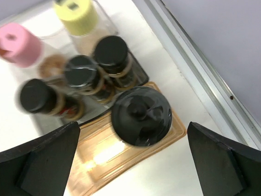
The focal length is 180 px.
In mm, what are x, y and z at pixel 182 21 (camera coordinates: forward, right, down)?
(344, 99, -145)

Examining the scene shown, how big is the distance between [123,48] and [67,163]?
0.129 m

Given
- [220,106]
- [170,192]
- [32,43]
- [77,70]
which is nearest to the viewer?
[77,70]

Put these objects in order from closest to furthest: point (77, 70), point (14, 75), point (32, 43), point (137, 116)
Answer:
point (137, 116) → point (77, 70) → point (32, 43) → point (14, 75)

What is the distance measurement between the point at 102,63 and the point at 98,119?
8.7 cm

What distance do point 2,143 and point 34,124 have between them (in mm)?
65

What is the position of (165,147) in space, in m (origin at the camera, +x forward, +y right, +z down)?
(0.266, 0.051, 0.073)

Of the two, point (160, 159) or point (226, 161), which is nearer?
point (226, 161)

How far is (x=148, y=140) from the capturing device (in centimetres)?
17.2

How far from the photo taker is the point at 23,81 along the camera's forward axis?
1.075 feet

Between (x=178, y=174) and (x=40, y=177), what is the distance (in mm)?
223

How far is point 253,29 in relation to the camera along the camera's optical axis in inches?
8.50

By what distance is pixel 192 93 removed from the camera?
11.34 inches

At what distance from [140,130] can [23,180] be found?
0.111m

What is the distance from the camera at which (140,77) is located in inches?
9.49

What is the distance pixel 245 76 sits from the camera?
272mm

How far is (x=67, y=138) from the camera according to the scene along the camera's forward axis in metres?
0.125

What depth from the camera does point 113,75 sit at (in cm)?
22.1

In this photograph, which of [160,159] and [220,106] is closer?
[160,159]

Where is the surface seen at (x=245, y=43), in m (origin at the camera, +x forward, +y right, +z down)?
(0.238, 0.153, -0.072)

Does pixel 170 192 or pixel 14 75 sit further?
pixel 14 75

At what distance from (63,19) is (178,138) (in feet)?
0.638

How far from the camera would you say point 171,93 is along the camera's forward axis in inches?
11.49
